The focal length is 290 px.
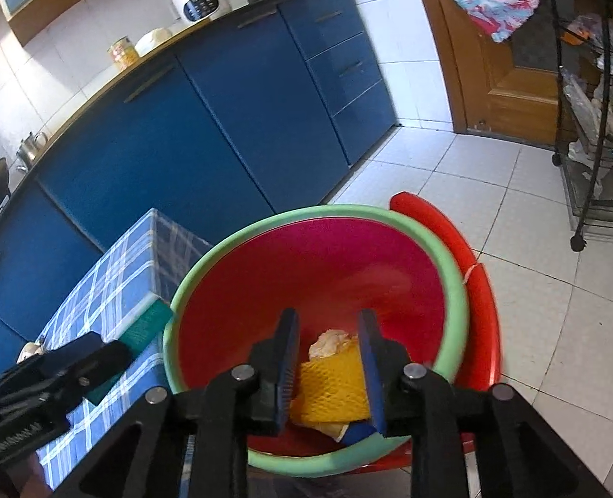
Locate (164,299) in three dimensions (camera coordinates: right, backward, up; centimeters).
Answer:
(-15.8, -29.3, -5.6)

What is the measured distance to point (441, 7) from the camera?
669mm

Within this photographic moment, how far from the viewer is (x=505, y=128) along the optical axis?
35.29 inches

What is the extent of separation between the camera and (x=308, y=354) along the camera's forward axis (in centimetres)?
42.2

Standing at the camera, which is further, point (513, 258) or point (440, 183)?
point (440, 183)

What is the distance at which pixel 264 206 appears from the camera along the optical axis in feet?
3.11

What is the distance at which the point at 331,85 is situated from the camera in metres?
0.95

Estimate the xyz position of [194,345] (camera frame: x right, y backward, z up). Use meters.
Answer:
(-0.105, -0.245, -0.089)

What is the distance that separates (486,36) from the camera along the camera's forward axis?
25.76 inches

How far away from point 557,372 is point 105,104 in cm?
123.6

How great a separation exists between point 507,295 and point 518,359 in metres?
0.17

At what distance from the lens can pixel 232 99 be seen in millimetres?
738

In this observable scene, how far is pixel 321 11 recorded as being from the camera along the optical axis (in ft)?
2.59

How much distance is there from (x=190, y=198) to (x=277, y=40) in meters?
0.56

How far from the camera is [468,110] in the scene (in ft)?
3.16

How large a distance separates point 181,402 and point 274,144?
901 millimetres

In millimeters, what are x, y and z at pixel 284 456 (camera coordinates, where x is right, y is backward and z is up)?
(-16, -147, -128)

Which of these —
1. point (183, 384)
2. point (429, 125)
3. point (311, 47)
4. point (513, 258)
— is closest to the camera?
point (183, 384)

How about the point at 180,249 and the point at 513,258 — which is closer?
the point at 180,249

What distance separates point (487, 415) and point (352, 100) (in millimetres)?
1176

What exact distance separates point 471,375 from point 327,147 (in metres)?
0.99

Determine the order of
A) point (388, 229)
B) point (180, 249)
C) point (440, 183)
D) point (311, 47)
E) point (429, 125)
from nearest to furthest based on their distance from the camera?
point (388, 229)
point (180, 249)
point (311, 47)
point (440, 183)
point (429, 125)

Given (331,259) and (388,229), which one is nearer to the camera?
(388,229)
